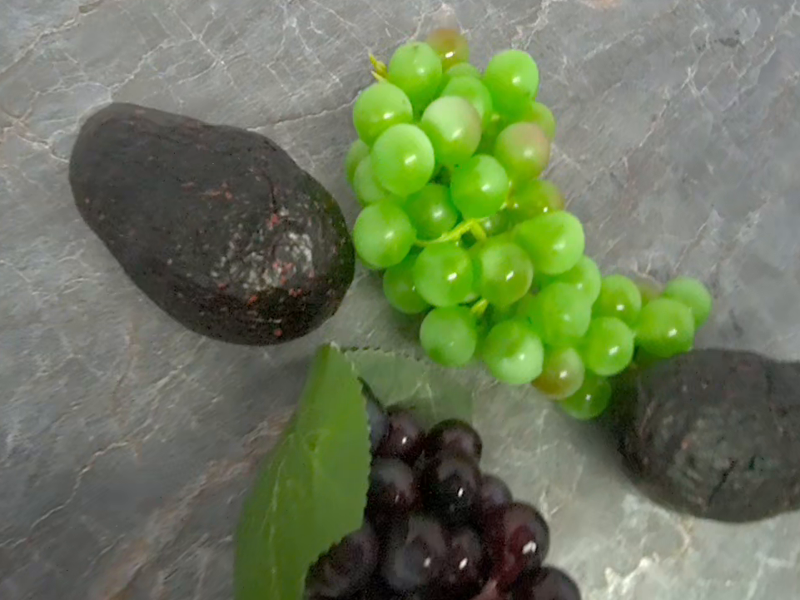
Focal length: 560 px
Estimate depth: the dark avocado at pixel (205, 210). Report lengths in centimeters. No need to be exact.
15 centimeters

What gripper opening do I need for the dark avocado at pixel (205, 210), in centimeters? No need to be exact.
5 centimeters

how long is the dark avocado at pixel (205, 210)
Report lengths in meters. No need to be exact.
0.09 meters

